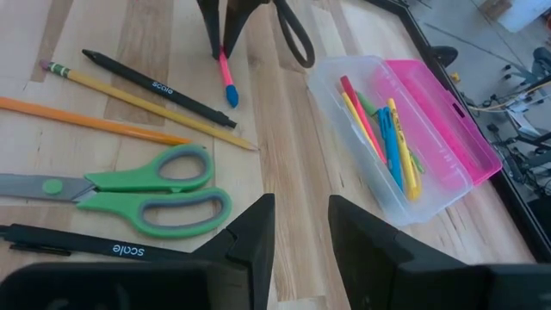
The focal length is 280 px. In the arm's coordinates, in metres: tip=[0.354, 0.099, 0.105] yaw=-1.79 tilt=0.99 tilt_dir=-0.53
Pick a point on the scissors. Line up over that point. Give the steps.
Scissors: pixel (129, 189)
Where the gripper would land: (218, 263)
Offset right in the image ≈ -0.071 m
Offset up in the image ≈ 0.043 m
Image right, in the arm's axes = (cos(yaw), sin(yaw)) = (cos(-1.79), sin(-1.79)) = (-0.217, -0.976)
Image up, in the arm's axes = (-sin(yaw), cos(yaw)) = (0.976, -0.217)
Move = offset right × image right + offset up × image up = -0.071 × (-0.217, -0.976) + 0.043 × (0.976, -0.217) = (0.057, 0.060) m
Target = tip + move = (0.354, 0.099) + (0.057, 0.060) = (0.411, 0.159) m
Length of the move = √(0.057² + 0.060²) = 0.083 m
Lined up already (within 0.02 m)? 0.083 ≥ 0.02, so no
